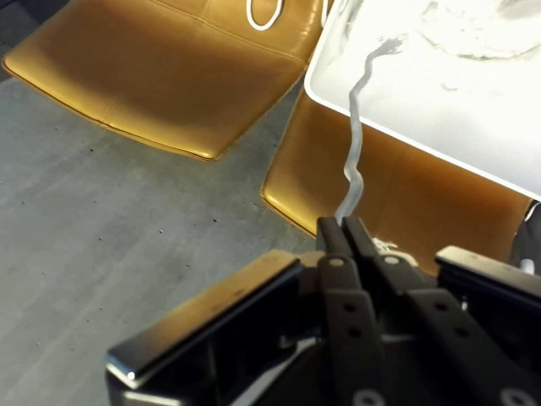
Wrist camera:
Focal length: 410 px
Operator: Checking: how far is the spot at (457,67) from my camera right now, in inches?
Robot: Approx. 24.2 in.
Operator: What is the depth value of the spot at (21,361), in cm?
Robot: Approx. 44.3 cm.
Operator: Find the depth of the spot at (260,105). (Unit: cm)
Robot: Approx. 61.7 cm.
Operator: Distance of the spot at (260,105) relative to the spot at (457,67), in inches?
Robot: Approx. 11.8 in.
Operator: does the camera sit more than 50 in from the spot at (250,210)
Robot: No.
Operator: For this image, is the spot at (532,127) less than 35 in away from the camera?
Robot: Yes.
